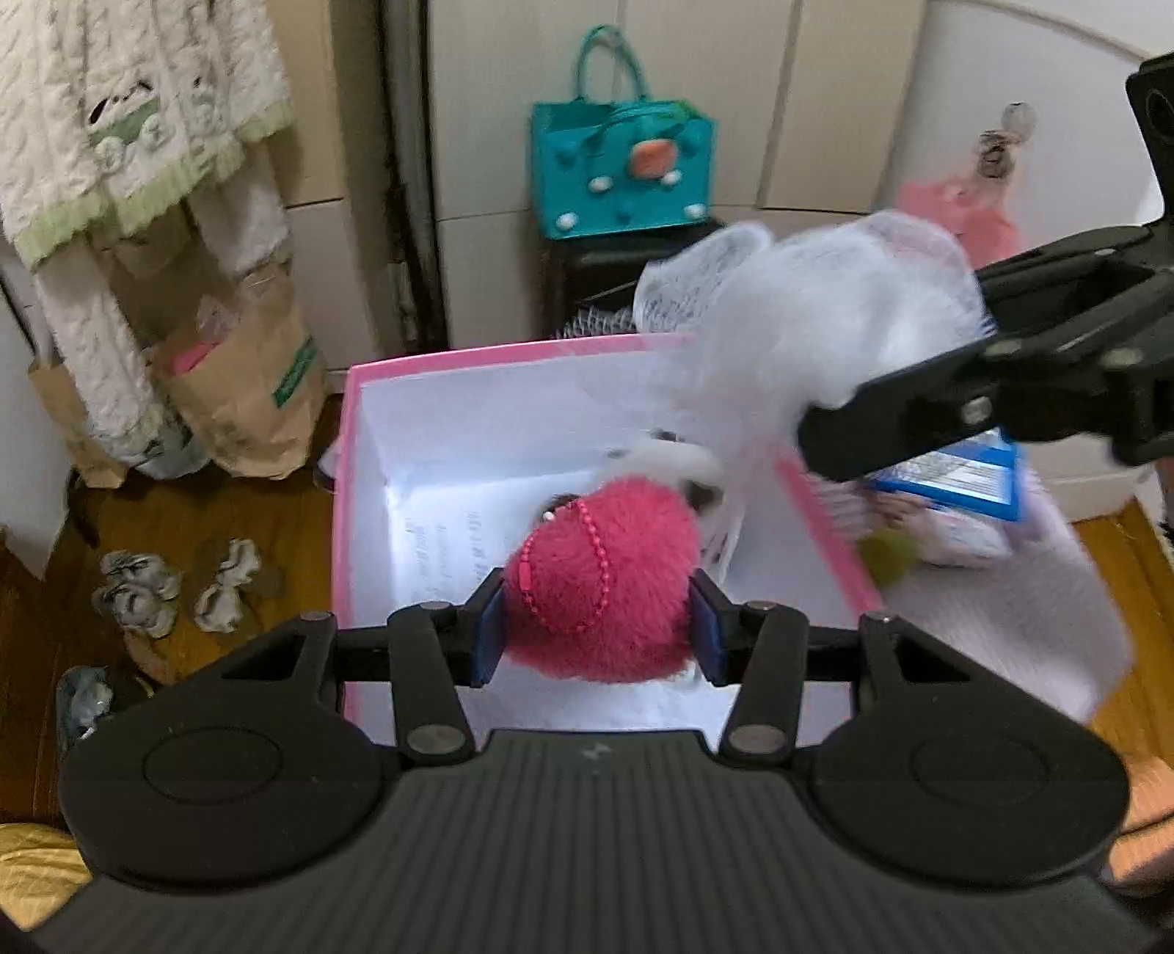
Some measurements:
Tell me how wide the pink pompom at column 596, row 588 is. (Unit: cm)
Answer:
4.8 cm
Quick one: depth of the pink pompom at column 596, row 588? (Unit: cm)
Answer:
13.2 cm
